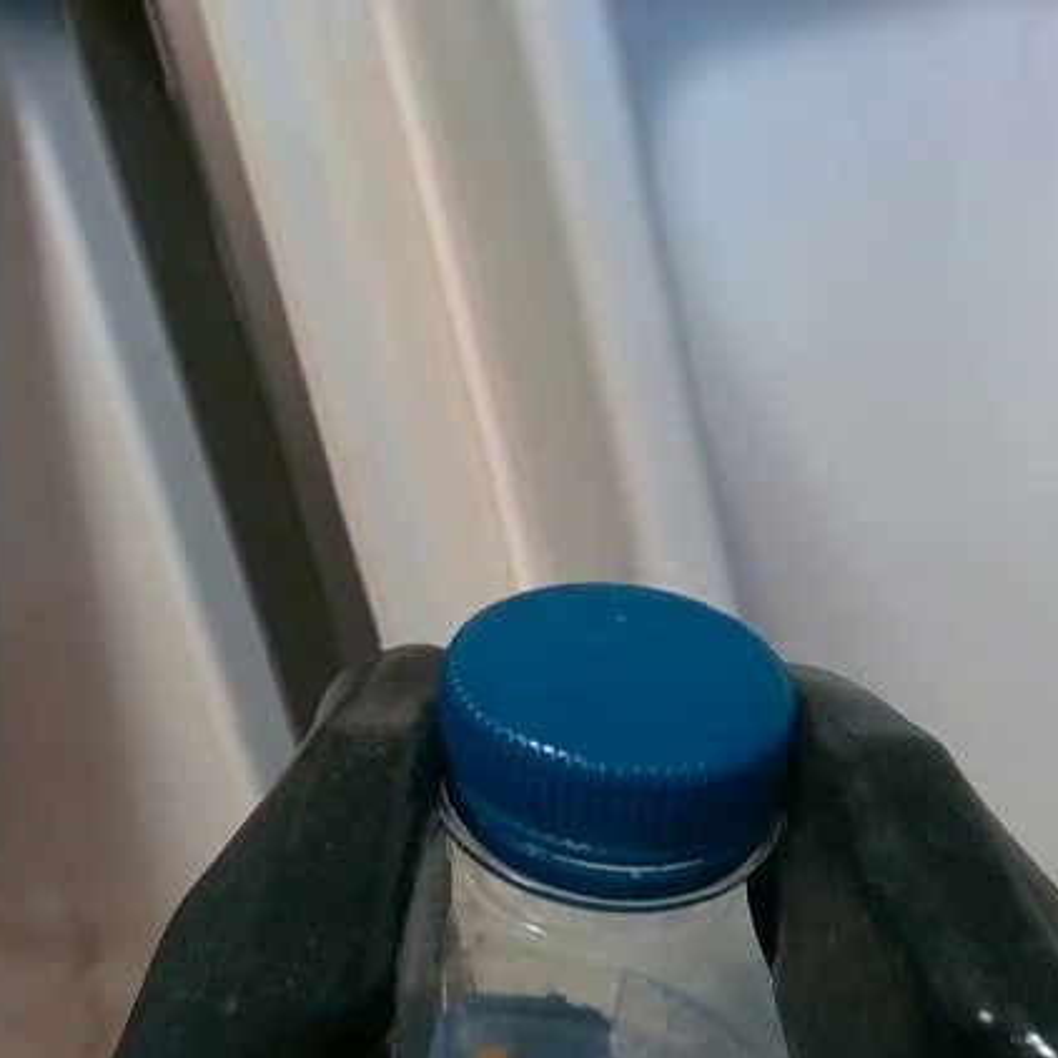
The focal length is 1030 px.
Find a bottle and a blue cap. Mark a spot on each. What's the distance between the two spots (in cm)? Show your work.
Bottle: at (638, 908), depth ≈ 7.8 cm
Blue cap: at (615, 715), depth ≈ 7.7 cm
Offset in the image plane ≈ 1.5 cm
Depth offset = 7.8 - 7.7 = 0.1 cm
Straight-line distance = sqrt(offset in the image plane^2 + depth offset^2) = sqrt(1.5^2 + 0.1^2) = 1.5 cm
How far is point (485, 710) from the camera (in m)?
0.077
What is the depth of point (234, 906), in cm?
6.5
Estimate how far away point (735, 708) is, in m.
0.079
